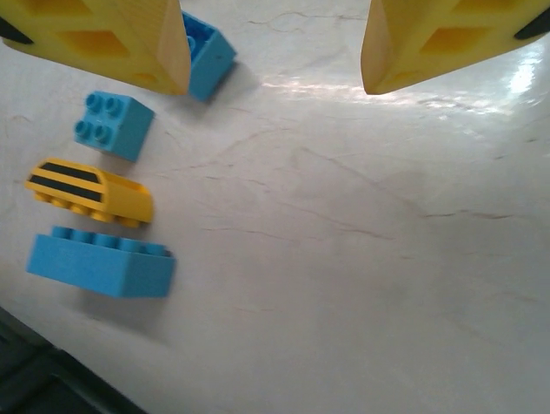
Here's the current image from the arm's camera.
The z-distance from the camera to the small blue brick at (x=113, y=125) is eighteen centimetres.
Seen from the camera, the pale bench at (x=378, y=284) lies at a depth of thirteen centimetres.
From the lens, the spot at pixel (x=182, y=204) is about eighteen centimetres away.
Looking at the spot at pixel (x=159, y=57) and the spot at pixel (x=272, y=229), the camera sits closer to the spot at pixel (x=159, y=57).
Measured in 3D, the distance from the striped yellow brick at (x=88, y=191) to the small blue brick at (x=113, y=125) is four centimetres.
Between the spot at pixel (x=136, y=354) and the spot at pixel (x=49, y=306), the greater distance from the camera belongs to the spot at pixel (x=49, y=306).
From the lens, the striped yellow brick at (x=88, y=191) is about sixteen centimetres away.
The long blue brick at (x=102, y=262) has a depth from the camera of fifteen centimetres.
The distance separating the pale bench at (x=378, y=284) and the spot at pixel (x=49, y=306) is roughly nineteen centimetres.
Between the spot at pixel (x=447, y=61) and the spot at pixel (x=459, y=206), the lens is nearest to the spot at pixel (x=447, y=61).
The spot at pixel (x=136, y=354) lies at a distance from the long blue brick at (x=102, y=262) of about five centimetres.
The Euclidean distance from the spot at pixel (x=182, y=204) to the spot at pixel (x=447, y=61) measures fourteen centimetres.
